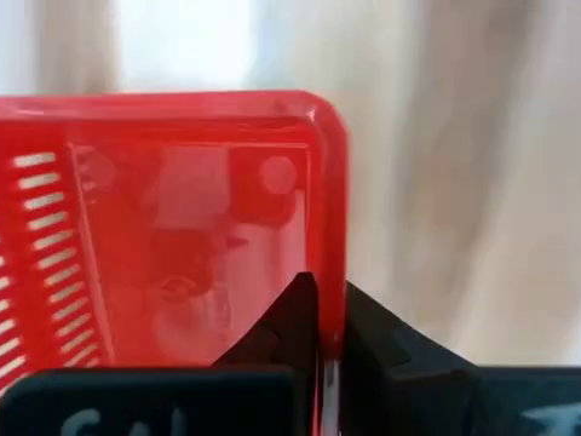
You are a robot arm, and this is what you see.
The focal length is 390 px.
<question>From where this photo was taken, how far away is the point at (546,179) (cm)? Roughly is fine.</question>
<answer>About 13 centimetres.</answer>
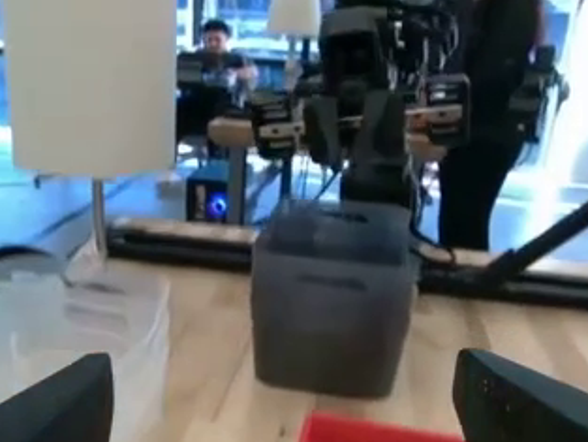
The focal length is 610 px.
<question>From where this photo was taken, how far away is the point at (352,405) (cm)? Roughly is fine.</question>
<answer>About 52 centimetres.</answer>
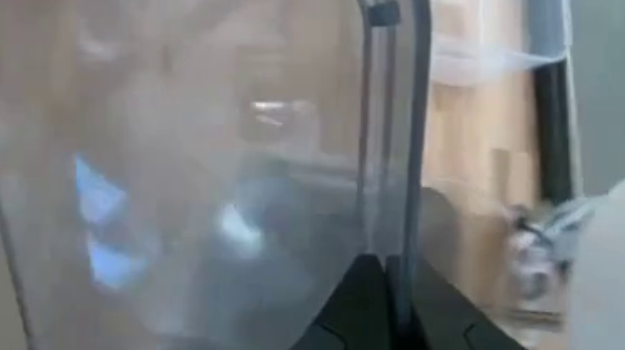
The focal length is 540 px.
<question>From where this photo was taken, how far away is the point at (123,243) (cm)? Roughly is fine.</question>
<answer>About 19 centimetres.</answer>
